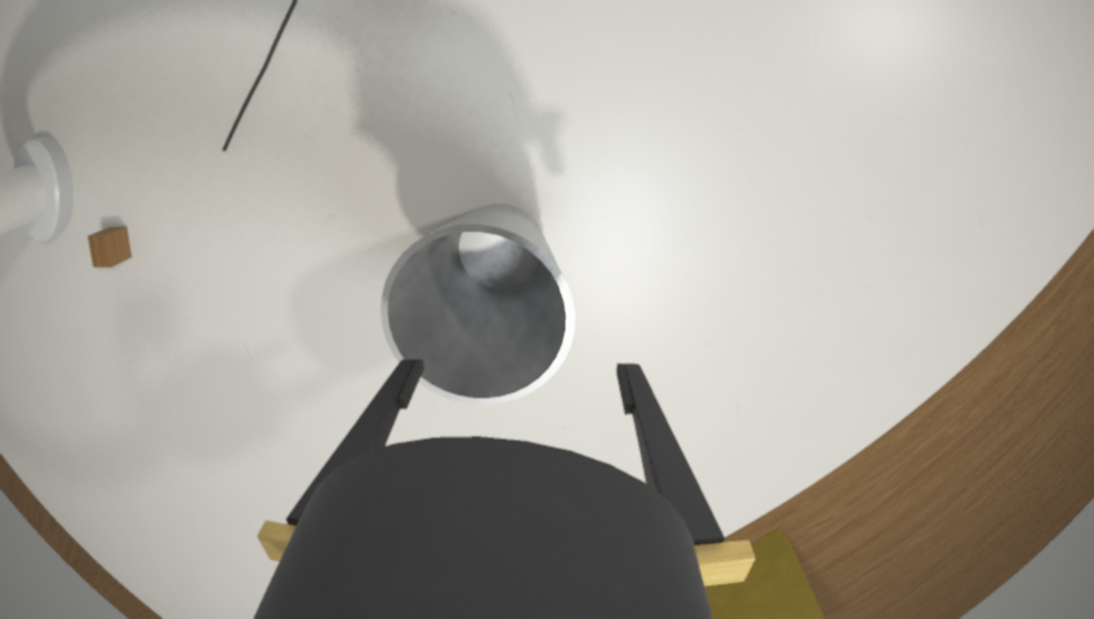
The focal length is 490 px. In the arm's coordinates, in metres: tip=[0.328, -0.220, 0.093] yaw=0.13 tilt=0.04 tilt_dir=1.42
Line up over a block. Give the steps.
Block: at (110, 246)
Going straight down, the gripper lands at: (530, 256)
Offset right in the image ≈ -0.316 m
Offset up in the image ≈ 0.021 m
Image right, in the arm's axes = (cos(yaw), sin(yaw)) = (cos(0.13), sin(0.13)) = (0.992, 0.130)
Image up, in the arm's axes = (-sin(yaw), cos(yaw)) = (-0.130, 0.992)
Move = offset right * image right + offset up * image up = -0.316 * (0.992, 0.130) + 0.021 * (-0.130, 0.992) = (-0.316, -0.020) m
Goal = tip + move = (0.328, -0.220) + (-0.316, -0.020) = (0.012, -0.240) m
Length of the move = sqrt((-0.316)^2 + (-0.020)^2) = 0.317 m
Lined up already (within 0.02 m)? 0.317 >= 0.02, so no
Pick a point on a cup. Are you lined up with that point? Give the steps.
Cup: at (480, 307)
Going straight down, the gripper lands at: (530, 256)
Offset right in the image ≈ -0.027 m
Offset up in the image ≈ -0.021 m
Image right, in the arm's axes = (cos(yaw), sin(yaw)) = (cos(0.13), sin(0.13)) = (0.992, 0.130)
Image up, in the arm's axes = (-sin(yaw), cos(yaw)) = (-0.130, 0.992)
Move = offset right * image right + offset up * image up = -0.027 * (0.992, 0.130) + (-0.021) * (-0.130, 0.992) = (-0.024, -0.024) m
Goal = tip + move = (0.328, -0.220) + (-0.024, -0.024) = (0.304, -0.244) m
Length of the move = sqrt((-0.024)^2 + (-0.024)^2) = 0.034 m
Lined up (within 0.02 m)? 0.034 >= 0.02, so no
